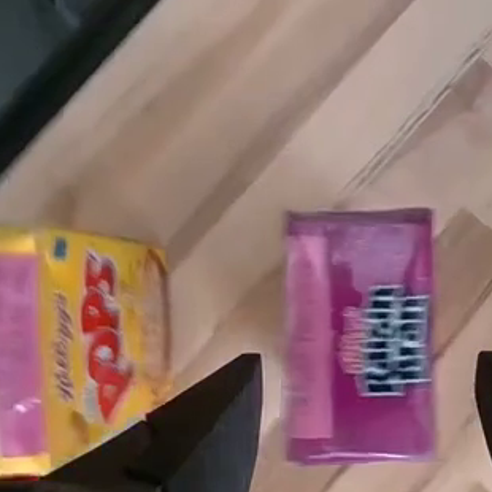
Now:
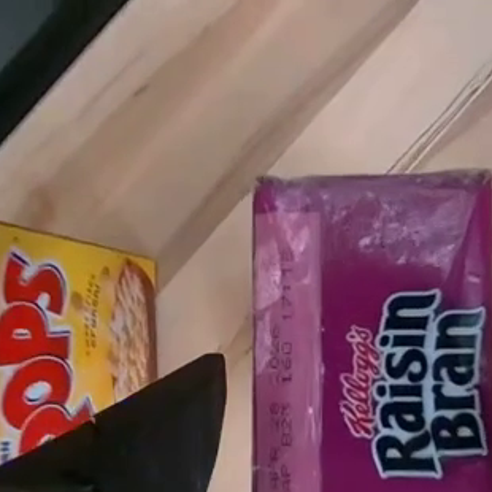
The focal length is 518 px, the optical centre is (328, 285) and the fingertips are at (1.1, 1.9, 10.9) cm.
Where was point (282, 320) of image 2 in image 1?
[304, 303]
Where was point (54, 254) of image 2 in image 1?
[110, 251]
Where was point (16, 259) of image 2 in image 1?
[90, 257]
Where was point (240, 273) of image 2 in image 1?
[236, 261]
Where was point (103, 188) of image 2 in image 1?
[120, 188]
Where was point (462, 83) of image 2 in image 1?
[414, 107]
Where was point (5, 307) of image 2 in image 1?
[85, 293]
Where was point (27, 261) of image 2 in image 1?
[96, 258]
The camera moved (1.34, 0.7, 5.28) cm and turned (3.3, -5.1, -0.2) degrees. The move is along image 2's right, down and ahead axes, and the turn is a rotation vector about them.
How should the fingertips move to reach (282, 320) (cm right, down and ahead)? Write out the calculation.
Match in image 1: (304, 303)
Lens distortion: small
Corrected for the turn = (304, 303) rotated by (-3.3, 5.1, 0.2) degrees = (350, 333)
Disparity in x = 350 − 282 = 68 px
Pixels from centre = 350 − 328 = 22 px
Depth = (focal length × move right − pixels from centre × move ahead) ÷ disparity = (518 × 1.34 − 22 × 5.28) ÷ 68 = (694.12 − 116.16) ÷ 68 = 577.96 ÷ 68 = 8.5 cm
Right of the camera = (x − centre x) × depth ÷ focal length = (282 − 328) × 8.5 ÷ 518 = -0.8 cm
Down from the camera = (y − centre y) × depth ÷ focal length = (320 − 285) × 8.5 ÷ 518 = 0.6 cm
Offset = (right, down, depth) − fingertips = (-0.8, 0.6, 8.5) − (1.1, 1.9, 10.9) = (-1.9, -1.3, -2.4) cm
Would the fingertips close on that exact spot? no
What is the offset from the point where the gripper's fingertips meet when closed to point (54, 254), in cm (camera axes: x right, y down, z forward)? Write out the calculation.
Match in image 1: (110, 251)
Lens distortion: small
Corrected for the turn = (110, 251) rotated by (-3.3, 5.1, 0.2) degrees = (163, 281)
Disparity in x = 163 − 54 = 109 px
Pixels from centre = 163 − 328 = -165 px
Depth = (focal length × move right − pixels from centre × move ahead) ÷ disparity = (518 × 1.34 − (-165) × 5.28) ÷ 109 = (694.12 − (-871.2)) ÷ 109 = 1565.32 ÷ 109 = 14.4 cm
Right of the camera = (x − centre x) × depth ÷ focal length = (54 − 328) × 14.4 ÷ 518 = -7.6 cm
Down from the camera = (y − centre y) × depth ÷ focal length = (254 − 285) × 14.4 ÷ 518 = -0.9 cm
Offset = (right, down, depth) − fingertips = (-7.6, -0.9, 14.4) − (1.1, 1.9, 10.9) = (-8.7, -2.8, 3.5) cm
Would the fingertips close on that exact spot? no
